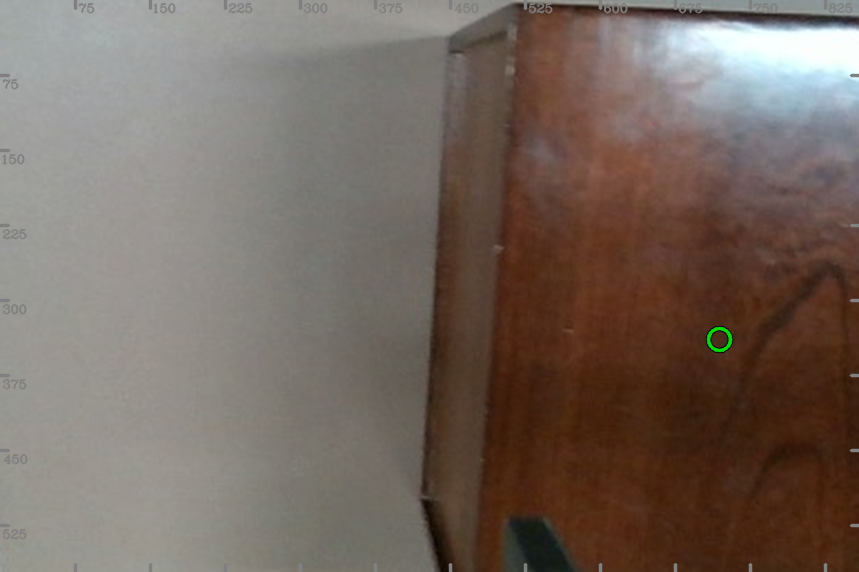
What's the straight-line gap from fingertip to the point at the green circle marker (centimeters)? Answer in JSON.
{"estimate_cm": 32.2}

